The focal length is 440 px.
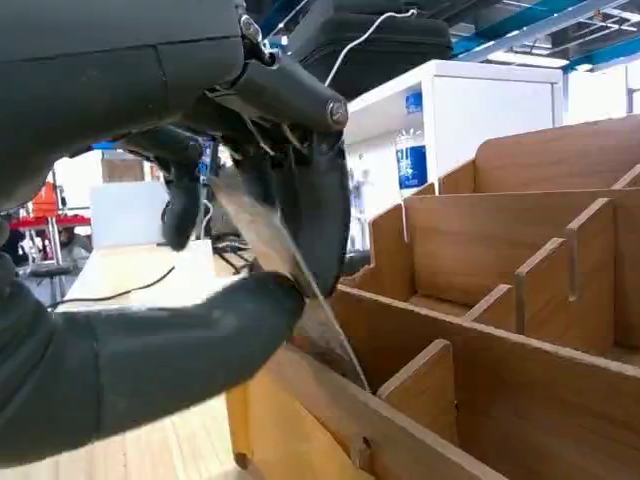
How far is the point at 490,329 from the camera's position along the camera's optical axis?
0.095 metres

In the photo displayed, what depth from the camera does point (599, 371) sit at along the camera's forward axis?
77mm

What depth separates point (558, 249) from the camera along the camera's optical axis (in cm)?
11.8

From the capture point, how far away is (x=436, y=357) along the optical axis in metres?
0.100

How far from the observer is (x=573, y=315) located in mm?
123

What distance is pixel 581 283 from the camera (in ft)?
0.407

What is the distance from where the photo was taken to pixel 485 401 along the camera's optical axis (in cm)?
9.8

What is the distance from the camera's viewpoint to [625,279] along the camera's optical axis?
0.132 metres

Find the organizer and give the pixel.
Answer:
[526, 240]

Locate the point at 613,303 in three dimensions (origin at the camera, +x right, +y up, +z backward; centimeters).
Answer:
(9.0, -2.0, -13.5)

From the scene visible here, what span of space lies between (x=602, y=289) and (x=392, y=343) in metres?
0.067

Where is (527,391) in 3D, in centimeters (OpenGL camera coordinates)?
(4.2, -3.1, -8.9)

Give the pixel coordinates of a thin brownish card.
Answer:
(271, 235)
